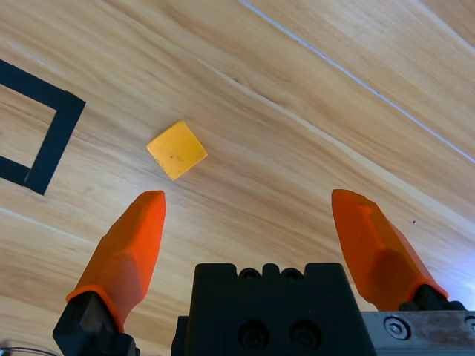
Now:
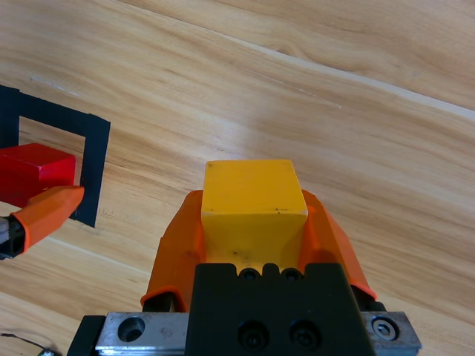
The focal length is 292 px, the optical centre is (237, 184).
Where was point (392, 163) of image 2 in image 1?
[295, 168]
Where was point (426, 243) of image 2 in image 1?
[310, 226]
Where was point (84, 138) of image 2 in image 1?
[55, 111]
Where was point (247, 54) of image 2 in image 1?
[211, 76]
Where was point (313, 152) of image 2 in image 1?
[246, 153]
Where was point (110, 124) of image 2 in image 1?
[85, 104]
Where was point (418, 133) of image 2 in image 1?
[312, 151]
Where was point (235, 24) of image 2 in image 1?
[207, 53]
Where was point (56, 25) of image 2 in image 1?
[52, 10]
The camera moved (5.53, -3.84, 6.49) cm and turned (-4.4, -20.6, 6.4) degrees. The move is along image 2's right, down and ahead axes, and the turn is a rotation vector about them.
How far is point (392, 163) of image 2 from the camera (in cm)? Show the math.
Match in image 1: (295, 168)
Lens distortion: small
With the camera's turn undone = (295, 168) rotated by (4.4, 20.6, -6.4) degrees = (415, 127)
Shift in y = 127 - 163 = -36 px
Pixels from centre = 127 - 184 = -57 px
Depth = (focal length × move down - pixels from centre × move ahead) / shift = (292 × (-3.84) - (-57) × 6.49) / (-36) = (-1121.28 - (-369.93)) / (-36) = -751.35 / (-36) = 20.9 cm
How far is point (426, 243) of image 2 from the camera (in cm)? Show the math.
Match in image 1: (310, 226)
Lens distortion: small
With the camera's turn undone = (310, 226) rotated by (4.4, 20.6, -6.4) degrees = (441, 192)
Shift in y = 192 - 243 = -51 px
Pixels from centre = 192 - 184 = 8 px
Depth = (focal length × move down - pixels from centre × move ahead) / shift = (292 × (-3.84) - 8 × 6.49) / (-51) = (-1121.28 - 51.92) / (-51) = -1173.2 / (-51) = 23.0 cm
